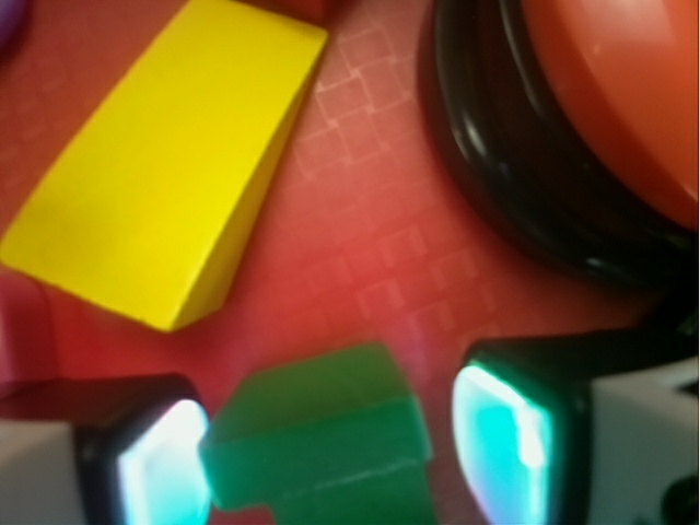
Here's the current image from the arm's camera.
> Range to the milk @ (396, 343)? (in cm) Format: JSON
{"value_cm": null}
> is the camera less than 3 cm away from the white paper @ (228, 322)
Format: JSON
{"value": null}
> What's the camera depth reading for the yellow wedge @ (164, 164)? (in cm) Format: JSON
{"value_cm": 5.6}
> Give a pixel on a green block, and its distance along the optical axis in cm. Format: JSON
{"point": [323, 443], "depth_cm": 4.6}
